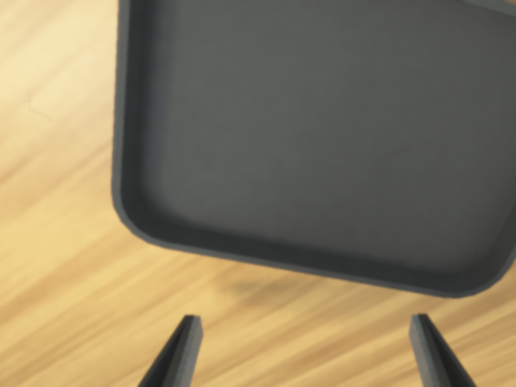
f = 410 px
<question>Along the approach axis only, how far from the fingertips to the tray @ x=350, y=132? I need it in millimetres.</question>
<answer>14</answer>
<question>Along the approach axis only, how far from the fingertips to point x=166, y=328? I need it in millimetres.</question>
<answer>13</answer>
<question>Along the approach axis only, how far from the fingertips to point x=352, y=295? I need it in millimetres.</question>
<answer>15</answer>
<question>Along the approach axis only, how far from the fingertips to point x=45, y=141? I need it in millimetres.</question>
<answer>15</answer>
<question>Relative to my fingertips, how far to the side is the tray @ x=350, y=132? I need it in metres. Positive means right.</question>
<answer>+0.012</answer>
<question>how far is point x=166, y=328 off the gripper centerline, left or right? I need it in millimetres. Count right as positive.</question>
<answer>-49</answer>
